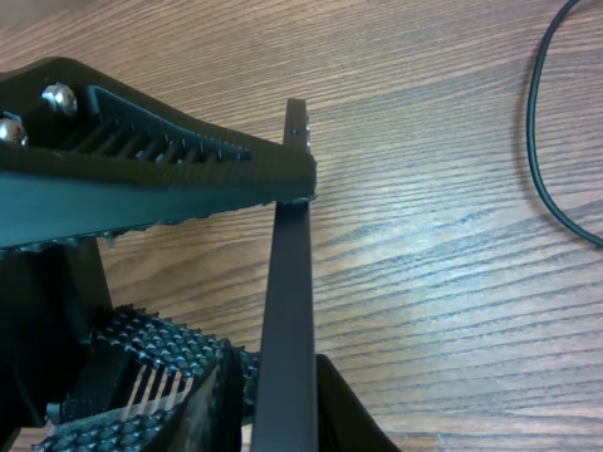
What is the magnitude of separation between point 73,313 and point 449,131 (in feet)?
0.82

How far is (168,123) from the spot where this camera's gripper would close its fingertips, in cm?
6.7

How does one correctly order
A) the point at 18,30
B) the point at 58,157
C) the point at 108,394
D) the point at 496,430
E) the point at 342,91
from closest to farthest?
the point at 58,157, the point at 108,394, the point at 496,430, the point at 342,91, the point at 18,30

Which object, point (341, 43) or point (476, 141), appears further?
point (341, 43)

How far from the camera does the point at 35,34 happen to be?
0.38 metres

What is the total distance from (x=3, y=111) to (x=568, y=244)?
0.28m

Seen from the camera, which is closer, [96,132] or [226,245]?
[96,132]

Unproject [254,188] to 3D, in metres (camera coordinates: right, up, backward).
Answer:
(-0.010, 0.008, -0.089)

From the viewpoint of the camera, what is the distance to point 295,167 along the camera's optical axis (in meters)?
0.10

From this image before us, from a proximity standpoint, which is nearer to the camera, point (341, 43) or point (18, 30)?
point (341, 43)

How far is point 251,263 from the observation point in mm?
288

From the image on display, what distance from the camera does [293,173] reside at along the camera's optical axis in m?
0.10

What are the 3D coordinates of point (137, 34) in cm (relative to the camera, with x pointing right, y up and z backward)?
(-14.7, 17.2, -35.7)

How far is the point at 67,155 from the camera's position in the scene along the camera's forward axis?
7.3 cm

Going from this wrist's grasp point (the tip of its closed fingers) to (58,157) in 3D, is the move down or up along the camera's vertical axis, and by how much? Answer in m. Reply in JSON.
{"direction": "up", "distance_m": 0.047}

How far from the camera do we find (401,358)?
25.5 cm

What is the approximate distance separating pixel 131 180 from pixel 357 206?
218 millimetres

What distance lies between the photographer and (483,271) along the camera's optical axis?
257 millimetres

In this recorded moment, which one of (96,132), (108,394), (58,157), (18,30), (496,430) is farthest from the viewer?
(18,30)

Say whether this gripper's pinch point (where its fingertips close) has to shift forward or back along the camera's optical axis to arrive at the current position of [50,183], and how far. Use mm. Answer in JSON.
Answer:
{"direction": "back", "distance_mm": 28}

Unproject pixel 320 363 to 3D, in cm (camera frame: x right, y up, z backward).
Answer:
(0.4, -2.8, -8.5)

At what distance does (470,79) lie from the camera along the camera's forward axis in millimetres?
286

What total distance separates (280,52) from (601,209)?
0.804ft

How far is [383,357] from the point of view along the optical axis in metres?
0.26

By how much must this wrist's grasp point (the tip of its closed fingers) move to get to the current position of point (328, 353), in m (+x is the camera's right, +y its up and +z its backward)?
(0.022, -0.048, -0.169)

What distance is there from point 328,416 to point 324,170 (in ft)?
0.78

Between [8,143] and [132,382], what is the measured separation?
101mm
